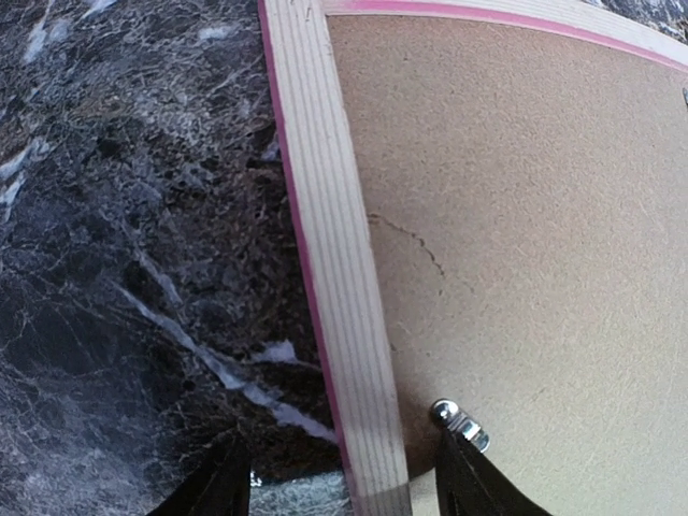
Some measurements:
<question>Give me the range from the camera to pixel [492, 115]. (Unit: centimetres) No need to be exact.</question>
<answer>Approx. 10 cm.</answer>
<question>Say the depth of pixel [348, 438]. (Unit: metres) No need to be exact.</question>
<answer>Approx. 0.09 m.</answer>
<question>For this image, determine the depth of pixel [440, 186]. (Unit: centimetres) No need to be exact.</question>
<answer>Approx. 10 cm.</answer>
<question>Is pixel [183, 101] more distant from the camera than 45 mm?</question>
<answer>Yep.</answer>
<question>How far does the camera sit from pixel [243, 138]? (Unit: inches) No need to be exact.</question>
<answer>Approx. 4 in.</answer>
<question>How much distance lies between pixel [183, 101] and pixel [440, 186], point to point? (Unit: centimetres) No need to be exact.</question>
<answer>Approx. 8 cm.</answer>
